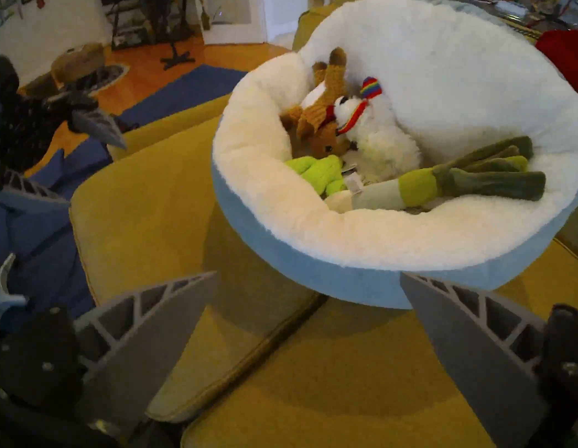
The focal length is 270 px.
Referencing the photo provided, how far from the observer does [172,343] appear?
8.4cm

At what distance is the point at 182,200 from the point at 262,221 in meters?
0.319

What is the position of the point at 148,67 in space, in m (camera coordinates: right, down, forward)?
(-1.664, -1.806, 2.864)

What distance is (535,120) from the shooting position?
0.744ft

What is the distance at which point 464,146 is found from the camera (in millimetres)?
314

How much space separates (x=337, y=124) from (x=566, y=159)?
11.87 inches

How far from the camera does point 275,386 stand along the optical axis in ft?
1.119

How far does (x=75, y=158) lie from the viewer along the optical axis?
5.589 feet

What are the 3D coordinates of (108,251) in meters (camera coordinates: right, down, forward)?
(-0.328, 0.053, 0.474)

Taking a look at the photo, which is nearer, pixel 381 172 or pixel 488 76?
pixel 488 76

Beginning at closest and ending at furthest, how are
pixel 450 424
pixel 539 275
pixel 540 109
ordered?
1. pixel 540 109
2. pixel 450 424
3. pixel 539 275

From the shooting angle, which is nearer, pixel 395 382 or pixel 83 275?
pixel 395 382

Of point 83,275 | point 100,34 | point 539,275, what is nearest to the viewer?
point 539,275

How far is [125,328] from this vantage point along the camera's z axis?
76 mm

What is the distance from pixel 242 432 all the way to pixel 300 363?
0.112 meters

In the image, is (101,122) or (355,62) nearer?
(101,122)

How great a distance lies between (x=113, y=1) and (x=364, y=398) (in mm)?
5116

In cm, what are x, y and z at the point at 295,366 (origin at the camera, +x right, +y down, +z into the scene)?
(0.7, 19.0, 35.3)

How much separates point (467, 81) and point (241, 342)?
450 millimetres

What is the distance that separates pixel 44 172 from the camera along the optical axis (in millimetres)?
1622

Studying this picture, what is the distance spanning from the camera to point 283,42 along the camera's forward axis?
3.028 metres

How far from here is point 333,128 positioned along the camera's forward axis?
1.337 feet

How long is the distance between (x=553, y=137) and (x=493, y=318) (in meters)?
0.284
